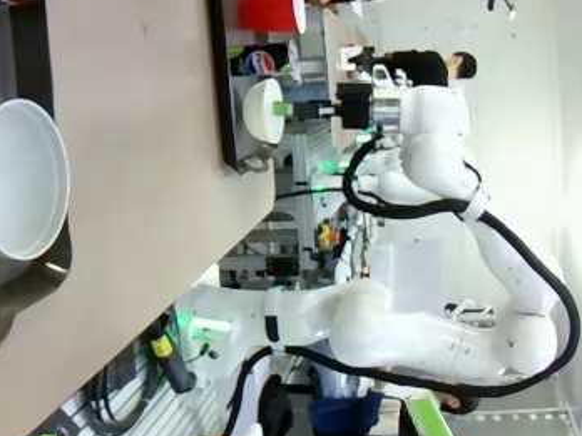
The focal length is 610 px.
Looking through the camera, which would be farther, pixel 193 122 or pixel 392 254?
pixel 392 254

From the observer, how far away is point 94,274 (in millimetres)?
616

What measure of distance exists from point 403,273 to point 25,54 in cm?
289.7

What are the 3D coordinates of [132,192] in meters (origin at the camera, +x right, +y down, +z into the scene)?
(-0.186, -0.030, 0.701)

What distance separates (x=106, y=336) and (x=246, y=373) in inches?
28.22

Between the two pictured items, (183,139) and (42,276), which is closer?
(42,276)

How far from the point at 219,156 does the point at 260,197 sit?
0.843 feet

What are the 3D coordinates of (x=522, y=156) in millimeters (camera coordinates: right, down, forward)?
(2133, -545, 5285)

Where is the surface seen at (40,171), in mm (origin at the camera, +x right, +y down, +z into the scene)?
(-200, -37, 457)

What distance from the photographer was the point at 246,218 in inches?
45.84

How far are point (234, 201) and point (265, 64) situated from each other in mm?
253

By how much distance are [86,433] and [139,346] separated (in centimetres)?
21.1

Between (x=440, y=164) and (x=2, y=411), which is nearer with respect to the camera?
(x=2, y=411)

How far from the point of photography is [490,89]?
5291 mm

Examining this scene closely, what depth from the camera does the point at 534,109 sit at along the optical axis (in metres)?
5.174

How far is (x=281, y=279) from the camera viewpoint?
10.090 feet

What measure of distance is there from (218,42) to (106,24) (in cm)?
35.8

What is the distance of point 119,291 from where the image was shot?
0.667 metres

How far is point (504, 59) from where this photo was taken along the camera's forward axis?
5.188 meters

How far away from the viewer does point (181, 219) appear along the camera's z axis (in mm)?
841

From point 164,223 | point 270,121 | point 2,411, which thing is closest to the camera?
point 2,411

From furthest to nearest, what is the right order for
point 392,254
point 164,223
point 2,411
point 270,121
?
point 392,254
point 270,121
point 164,223
point 2,411

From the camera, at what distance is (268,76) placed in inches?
42.80
